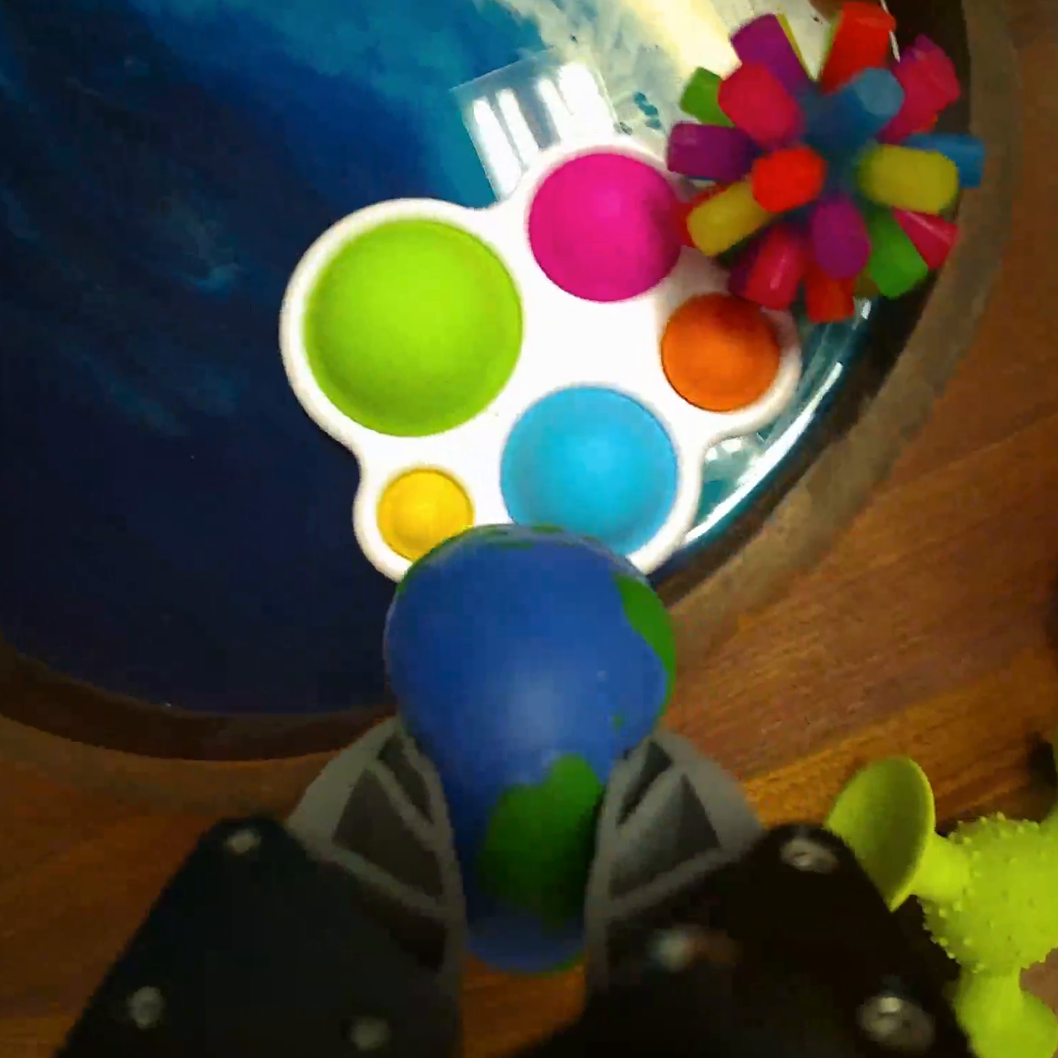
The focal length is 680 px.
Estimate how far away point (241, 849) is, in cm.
7.5
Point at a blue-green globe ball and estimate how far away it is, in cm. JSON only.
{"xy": [525, 683], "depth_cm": 9.7}
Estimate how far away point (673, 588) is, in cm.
17.1
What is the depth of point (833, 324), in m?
0.188
